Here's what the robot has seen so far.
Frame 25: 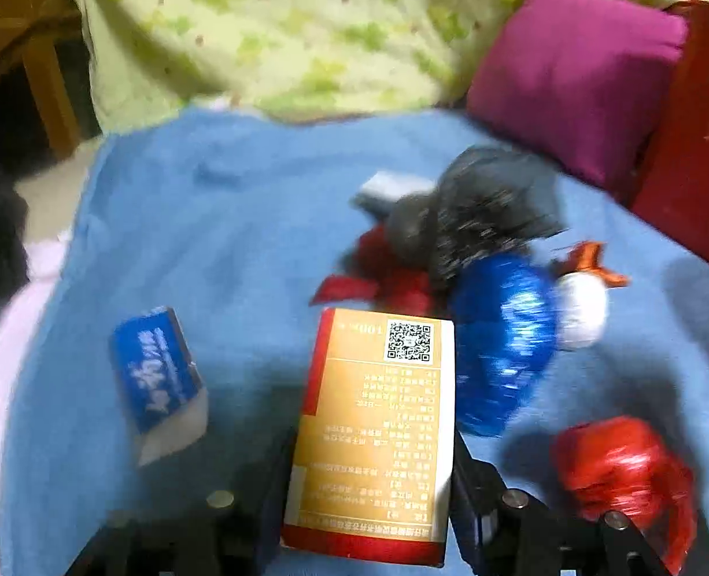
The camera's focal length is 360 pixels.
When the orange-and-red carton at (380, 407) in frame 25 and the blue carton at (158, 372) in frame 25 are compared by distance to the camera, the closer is the orange-and-red carton.
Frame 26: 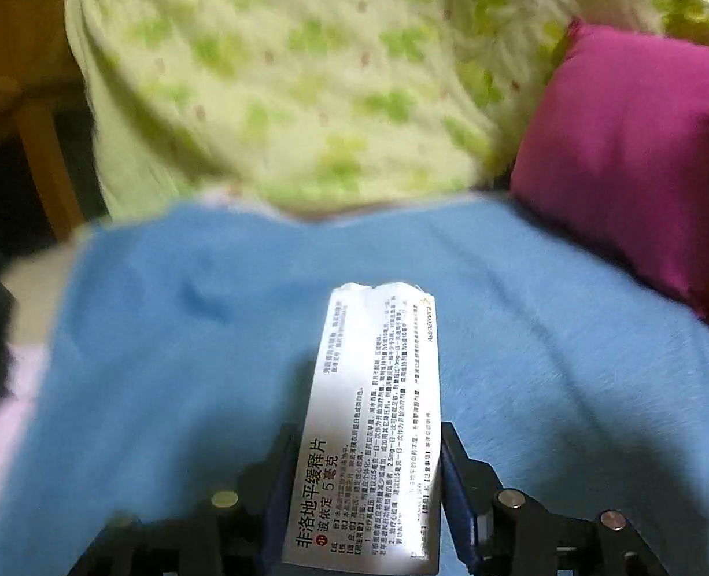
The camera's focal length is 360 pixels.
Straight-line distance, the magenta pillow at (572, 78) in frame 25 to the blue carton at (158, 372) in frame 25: 57.4 centimeters.
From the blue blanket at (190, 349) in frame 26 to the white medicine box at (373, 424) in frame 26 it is 26.1 centimeters.
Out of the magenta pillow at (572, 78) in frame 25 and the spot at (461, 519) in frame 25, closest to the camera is the spot at (461, 519) in frame 25.
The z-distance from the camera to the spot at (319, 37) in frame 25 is 67.9 centimeters.
